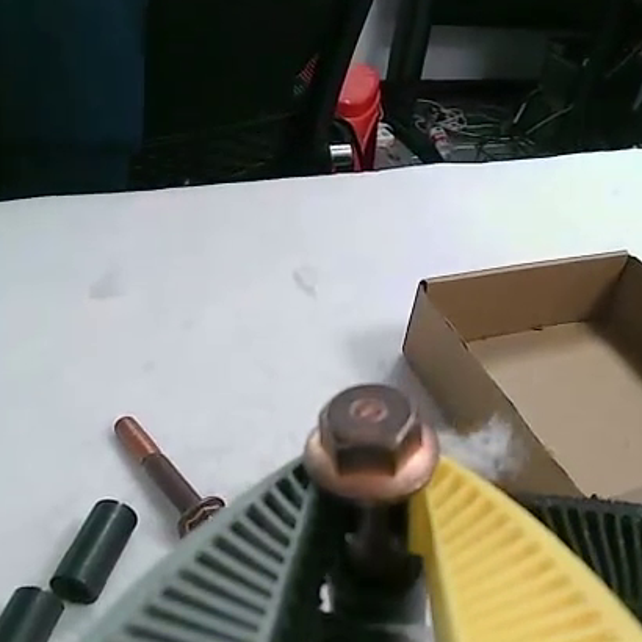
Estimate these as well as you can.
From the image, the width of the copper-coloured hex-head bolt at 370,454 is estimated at 0.7 in.
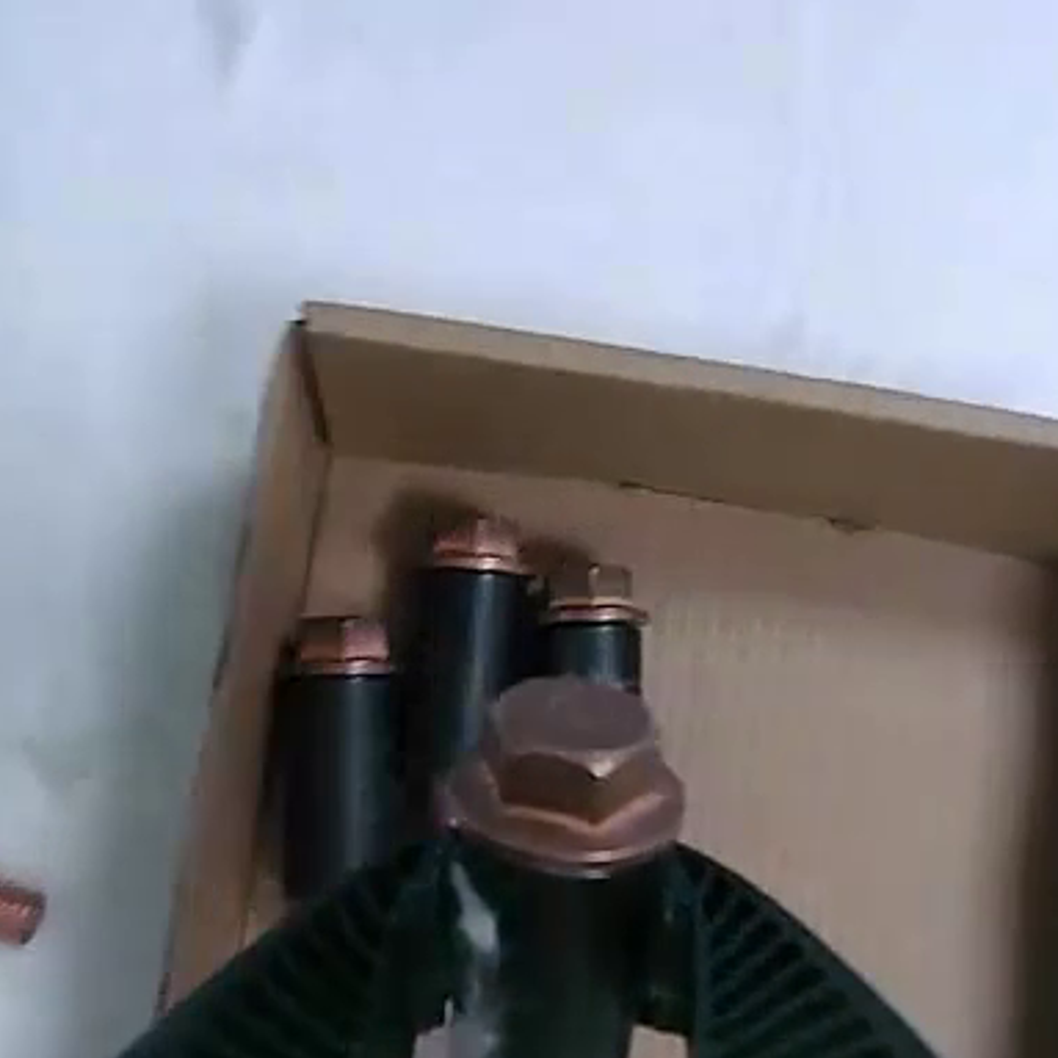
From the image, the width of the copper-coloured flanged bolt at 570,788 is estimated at 0.8 in.
